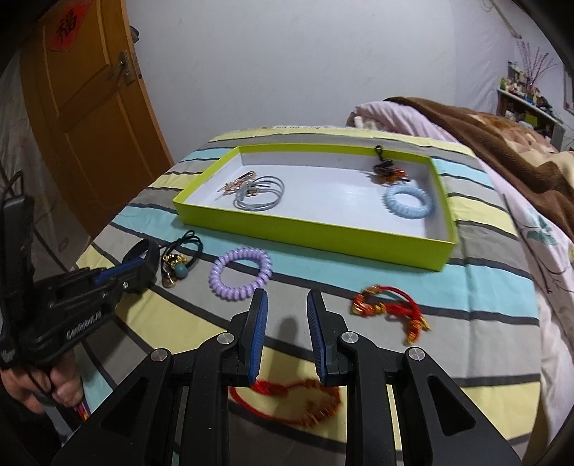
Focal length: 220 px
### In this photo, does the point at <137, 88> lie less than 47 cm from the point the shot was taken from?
no

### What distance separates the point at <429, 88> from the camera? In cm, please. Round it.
102 cm

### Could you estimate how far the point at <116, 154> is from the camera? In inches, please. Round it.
33 in

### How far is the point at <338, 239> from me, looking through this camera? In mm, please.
167 mm

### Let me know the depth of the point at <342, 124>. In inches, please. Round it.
48 in

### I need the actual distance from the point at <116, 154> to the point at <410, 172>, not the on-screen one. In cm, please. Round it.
127 cm

